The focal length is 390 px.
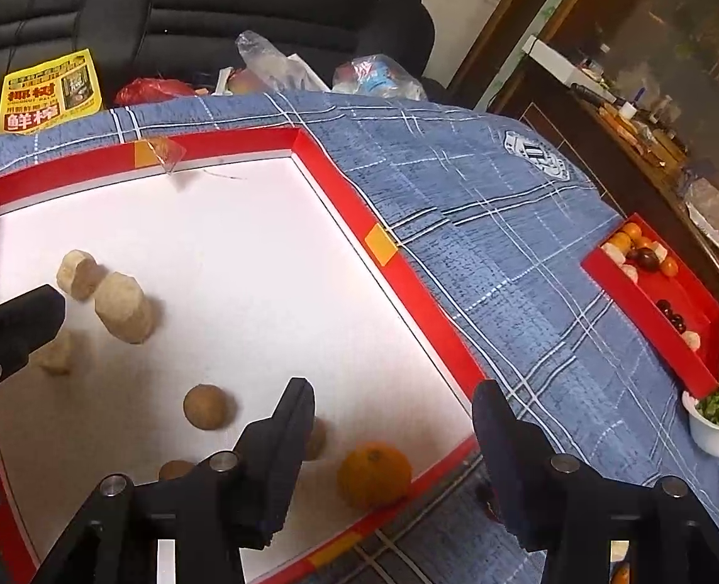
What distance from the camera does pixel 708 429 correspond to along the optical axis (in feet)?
0.847

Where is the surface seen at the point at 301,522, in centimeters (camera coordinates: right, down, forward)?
(-2.9, 10.6, 15.6)

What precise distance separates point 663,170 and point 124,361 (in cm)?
102.7

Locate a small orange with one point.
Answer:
[621, 582]

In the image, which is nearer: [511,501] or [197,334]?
[511,501]

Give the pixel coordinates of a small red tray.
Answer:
(708, 321)

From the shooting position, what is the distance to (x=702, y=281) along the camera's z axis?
541 mm

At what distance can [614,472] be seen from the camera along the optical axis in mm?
238

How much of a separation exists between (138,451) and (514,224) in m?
0.388

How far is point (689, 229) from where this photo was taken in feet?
1.832

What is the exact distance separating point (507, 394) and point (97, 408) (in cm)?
25.2

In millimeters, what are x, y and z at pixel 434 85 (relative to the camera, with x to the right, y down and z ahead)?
(237, -685, 1132)

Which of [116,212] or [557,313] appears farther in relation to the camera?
[557,313]

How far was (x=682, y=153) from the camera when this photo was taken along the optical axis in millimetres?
687

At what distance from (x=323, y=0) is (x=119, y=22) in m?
0.562

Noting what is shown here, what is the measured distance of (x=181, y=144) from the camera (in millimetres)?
238

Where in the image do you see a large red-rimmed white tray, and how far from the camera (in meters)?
(434,321), 0.234 meters

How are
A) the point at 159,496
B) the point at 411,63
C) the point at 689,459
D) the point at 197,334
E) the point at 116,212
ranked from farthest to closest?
the point at 411,63 > the point at 689,459 > the point at 116,212 > the point at 197,334 > the point at 159,496

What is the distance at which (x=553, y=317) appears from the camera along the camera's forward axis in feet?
1.039

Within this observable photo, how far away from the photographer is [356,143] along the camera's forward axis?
348mm
